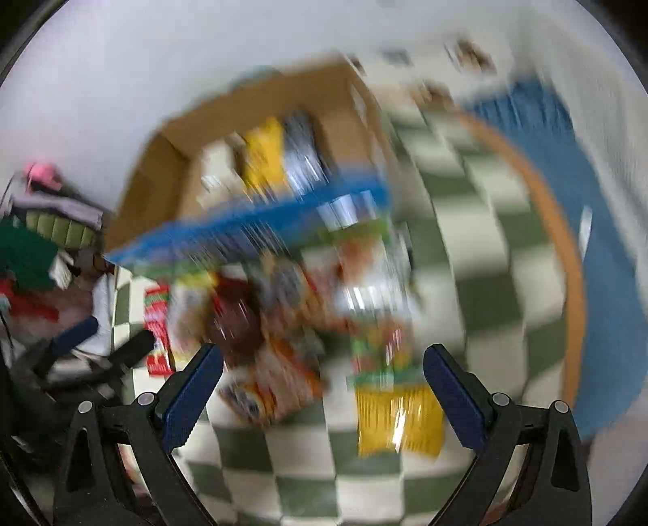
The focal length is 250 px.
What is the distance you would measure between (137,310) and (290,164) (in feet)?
1.09

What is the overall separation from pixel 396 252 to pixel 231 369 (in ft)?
0.77

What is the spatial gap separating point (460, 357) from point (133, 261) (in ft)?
1.26

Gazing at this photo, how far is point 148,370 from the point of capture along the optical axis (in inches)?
11.69

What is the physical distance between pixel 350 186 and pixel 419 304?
0.461 ft

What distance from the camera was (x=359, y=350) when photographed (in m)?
0.25

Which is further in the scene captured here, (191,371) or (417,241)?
(417,241)

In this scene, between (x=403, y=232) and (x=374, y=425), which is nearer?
(x=374, y=425)

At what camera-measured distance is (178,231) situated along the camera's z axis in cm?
19.9

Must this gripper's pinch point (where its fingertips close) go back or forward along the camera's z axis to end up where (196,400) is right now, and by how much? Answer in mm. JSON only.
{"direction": "back", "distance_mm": 51}

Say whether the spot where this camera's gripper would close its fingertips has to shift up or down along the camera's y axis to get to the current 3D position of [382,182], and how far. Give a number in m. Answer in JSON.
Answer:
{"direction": "up", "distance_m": 0.103}

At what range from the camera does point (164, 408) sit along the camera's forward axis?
60 millimetres

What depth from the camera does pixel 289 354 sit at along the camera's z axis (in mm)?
256

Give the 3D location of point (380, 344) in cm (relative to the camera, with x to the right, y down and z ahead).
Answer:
(5.8, 7.1, 24.1)

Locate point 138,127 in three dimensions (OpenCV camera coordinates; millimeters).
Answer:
(-1020, -815, 919)

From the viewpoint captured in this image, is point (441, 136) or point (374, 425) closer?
point (374, 425)

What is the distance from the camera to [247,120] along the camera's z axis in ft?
1.12

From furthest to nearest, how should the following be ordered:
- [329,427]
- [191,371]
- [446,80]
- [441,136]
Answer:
[446,80] > [441,136] > [329,427] > [191,371]

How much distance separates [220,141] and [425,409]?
49.4cm

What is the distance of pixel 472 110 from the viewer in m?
0.66

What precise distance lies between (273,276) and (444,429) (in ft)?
0.80

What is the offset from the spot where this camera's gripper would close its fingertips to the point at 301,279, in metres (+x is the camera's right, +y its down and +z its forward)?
(-0.023, -0.032, 0.122)

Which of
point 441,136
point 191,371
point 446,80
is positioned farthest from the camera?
point 446,80

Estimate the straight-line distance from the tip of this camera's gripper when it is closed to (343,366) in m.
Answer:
0.14

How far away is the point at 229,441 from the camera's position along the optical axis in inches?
10.03

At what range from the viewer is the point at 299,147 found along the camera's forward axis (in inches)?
11.73

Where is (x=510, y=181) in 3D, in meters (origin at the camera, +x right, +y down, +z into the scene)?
(0.266, -0.131, 0.262)
